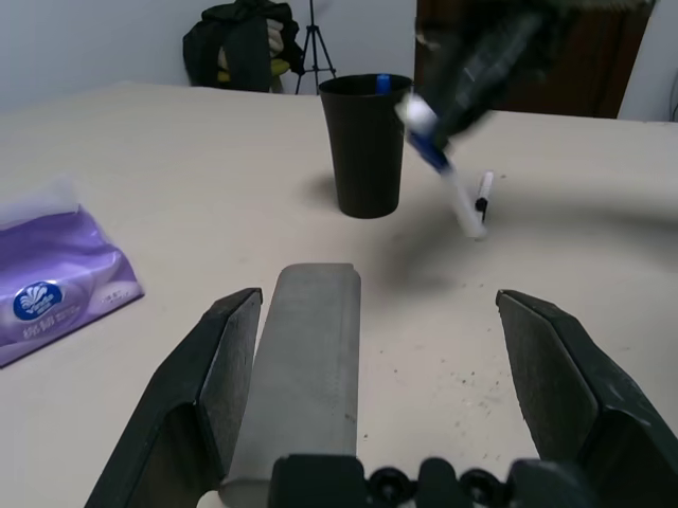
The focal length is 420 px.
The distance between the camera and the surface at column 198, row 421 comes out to 7.6 cm.
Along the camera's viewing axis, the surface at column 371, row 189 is 37.1 cm out.
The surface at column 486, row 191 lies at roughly 41.0 cm from the camera.
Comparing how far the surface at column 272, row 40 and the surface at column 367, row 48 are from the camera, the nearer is the surface at column 272, row 40.
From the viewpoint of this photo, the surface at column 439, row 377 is 23.6 cm away.
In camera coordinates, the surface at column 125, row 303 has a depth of 30.1 cm.
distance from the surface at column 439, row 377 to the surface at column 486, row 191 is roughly 23.7 cm
